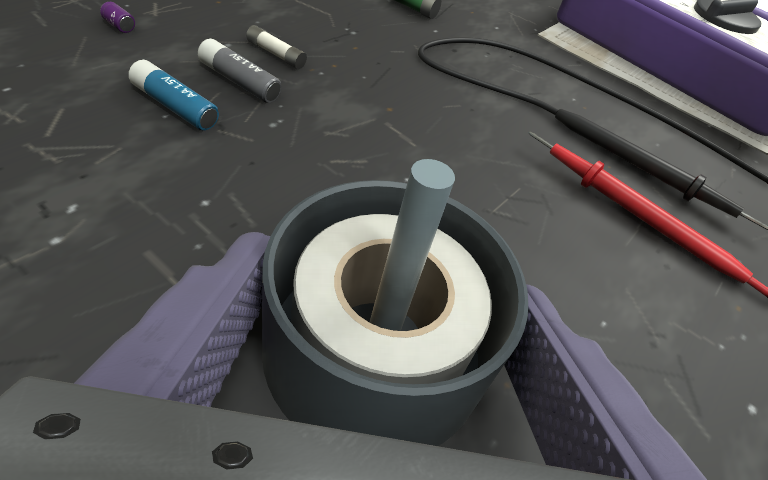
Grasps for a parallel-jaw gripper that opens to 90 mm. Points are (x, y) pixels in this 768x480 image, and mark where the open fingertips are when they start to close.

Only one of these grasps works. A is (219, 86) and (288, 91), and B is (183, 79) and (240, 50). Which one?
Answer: B

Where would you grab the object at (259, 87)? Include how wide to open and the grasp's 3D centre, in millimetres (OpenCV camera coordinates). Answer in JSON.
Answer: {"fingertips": [[195, 51], [278, 107]], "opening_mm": 65, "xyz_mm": [-79, -86, 284]}

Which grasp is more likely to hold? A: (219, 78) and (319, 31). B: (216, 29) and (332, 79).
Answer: B

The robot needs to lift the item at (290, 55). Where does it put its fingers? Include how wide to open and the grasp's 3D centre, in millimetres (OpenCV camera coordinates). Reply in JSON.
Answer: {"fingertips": [[257, 62], [291, 43]], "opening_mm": 31, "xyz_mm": [-63, -109, 310]}

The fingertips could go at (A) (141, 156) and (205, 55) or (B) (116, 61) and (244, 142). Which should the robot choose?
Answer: B

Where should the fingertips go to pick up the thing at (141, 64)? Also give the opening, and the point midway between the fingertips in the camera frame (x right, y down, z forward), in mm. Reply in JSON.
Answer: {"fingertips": [[143, 117], [199, 88]], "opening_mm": 35, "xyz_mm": [-103, -67, 262]}

